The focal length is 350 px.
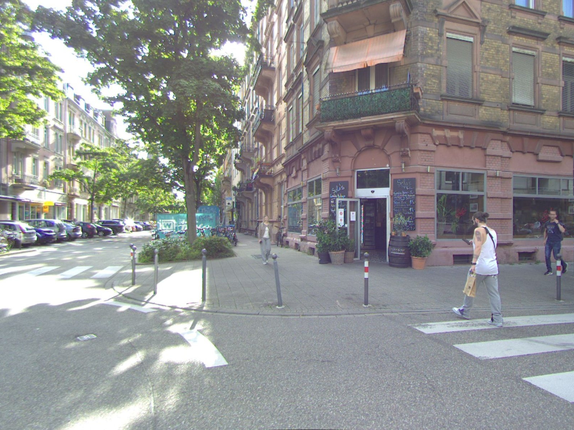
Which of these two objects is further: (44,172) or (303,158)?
(44,172)

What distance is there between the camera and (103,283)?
940cm

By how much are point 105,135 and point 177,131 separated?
2088 inches

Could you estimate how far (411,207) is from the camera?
1099 centimetres

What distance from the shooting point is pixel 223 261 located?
12.7m

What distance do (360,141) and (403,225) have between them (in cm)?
315

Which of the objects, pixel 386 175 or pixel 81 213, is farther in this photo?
pixel 81 213

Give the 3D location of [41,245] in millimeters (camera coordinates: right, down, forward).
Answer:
(-14407, 1726, 21812)

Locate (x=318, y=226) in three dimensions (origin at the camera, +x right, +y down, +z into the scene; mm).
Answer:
(1105, 374, 11995)

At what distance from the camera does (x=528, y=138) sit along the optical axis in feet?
40.3

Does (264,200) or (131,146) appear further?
(131,146)

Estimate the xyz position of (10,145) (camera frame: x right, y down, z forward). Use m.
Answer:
(-22.92, -5.58, 31.02)

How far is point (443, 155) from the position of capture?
1134 cm

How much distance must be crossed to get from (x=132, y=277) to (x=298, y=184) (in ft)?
29.3

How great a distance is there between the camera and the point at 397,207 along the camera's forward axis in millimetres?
11248

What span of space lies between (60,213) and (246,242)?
30635 mm

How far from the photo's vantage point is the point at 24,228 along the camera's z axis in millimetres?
20998

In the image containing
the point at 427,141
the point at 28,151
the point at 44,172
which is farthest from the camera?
the point at 44,172

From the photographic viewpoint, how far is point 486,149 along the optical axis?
1158cm

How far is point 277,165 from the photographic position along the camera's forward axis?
2188 cm

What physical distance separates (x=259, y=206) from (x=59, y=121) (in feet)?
91.7

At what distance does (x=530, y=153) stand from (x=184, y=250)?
13.7 meters

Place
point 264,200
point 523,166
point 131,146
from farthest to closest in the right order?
point 131,146 → point 264,200 → point 523,166
